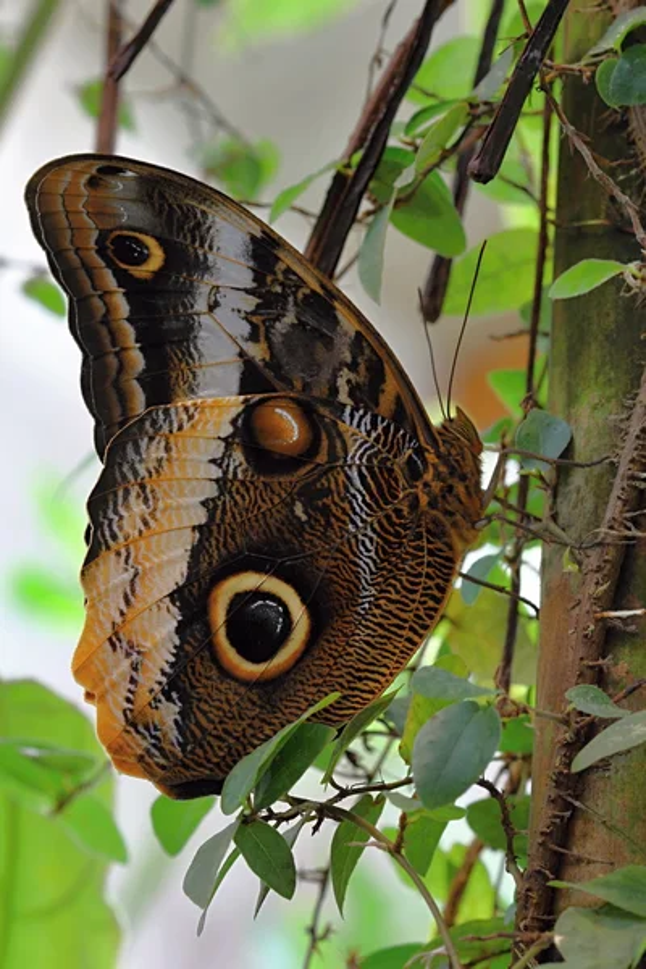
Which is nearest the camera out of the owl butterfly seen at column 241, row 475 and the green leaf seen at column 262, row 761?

The green leaf

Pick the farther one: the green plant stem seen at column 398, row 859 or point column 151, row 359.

Point column 151, row 359

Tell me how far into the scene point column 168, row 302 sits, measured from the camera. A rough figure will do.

31 centimetres

